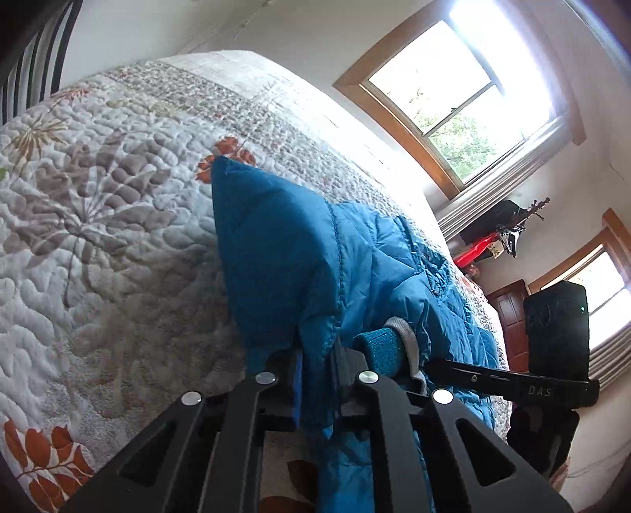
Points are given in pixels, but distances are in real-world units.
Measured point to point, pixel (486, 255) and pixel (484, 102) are 159 cm apart.
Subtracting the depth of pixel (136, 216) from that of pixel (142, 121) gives 4 cm.
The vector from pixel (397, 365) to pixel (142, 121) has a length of 34 cm.
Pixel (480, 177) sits 175 cm from the camera.
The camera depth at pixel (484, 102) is 128 cm.
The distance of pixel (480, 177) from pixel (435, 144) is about 55 cm.
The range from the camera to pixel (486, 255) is 216 cm.
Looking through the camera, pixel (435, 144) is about 169 cm away.
